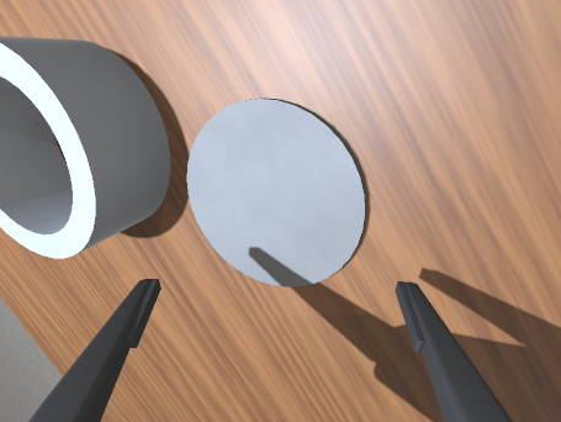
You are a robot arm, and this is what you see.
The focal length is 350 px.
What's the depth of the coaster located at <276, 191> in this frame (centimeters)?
It's 16.6 cm away.
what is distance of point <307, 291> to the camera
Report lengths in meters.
It's 0.184 m away.
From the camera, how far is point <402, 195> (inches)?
Approximately 5.7 in.
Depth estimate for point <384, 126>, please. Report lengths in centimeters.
About 13.9 cm from the camera.
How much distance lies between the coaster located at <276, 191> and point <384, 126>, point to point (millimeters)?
Just about 55 mm.
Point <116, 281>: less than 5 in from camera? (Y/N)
N
